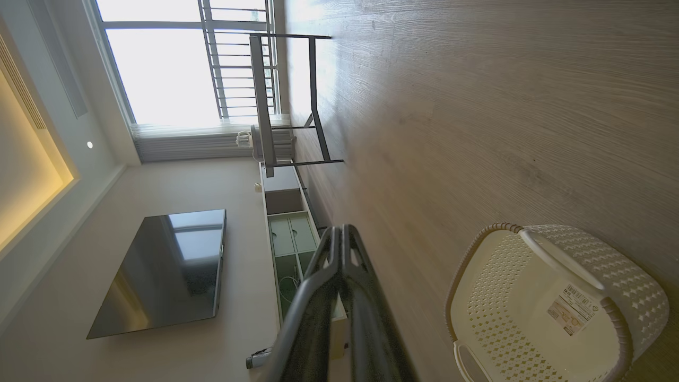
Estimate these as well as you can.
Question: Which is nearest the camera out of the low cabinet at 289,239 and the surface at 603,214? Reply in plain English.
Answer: The surface at 603,214 is nearer the lens.

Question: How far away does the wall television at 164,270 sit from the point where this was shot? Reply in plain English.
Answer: It's about 1.65 metres away.

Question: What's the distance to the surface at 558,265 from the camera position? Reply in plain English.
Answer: Somewhere near 0.29 metres.

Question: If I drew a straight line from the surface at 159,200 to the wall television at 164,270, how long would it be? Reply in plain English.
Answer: Just about 1.05 metres.

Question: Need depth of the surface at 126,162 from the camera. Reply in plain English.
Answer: It's about 2.91 metres away.

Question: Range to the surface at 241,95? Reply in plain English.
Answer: Estimated at 3.19 metres.

